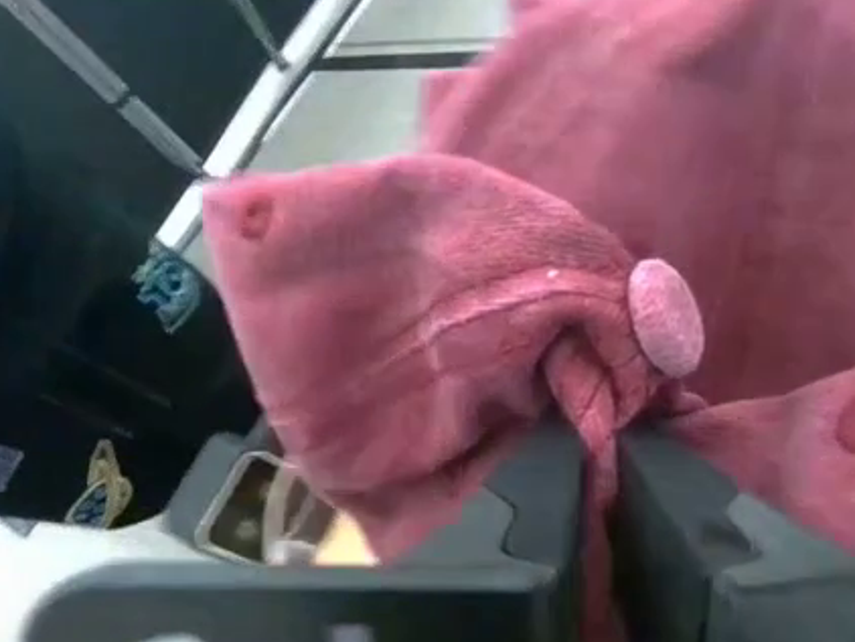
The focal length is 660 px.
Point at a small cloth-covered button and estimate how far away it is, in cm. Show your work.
Pixel: (665, 316)
Endpoints: (654, 257), (677, 376)
Size in pixels = √((677 − 654)² + (376 − 257)²) = 121 px
Physical size ≈ 1.9 cm
Depth = focal length × physical size ÷ size in pixels = 660 × 1.9 ÷ 121 = 10.4 cm
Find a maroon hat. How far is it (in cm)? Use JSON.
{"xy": [485, 359], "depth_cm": 10.6}
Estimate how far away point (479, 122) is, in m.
0.14
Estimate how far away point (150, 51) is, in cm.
200.4
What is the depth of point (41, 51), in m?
1.70
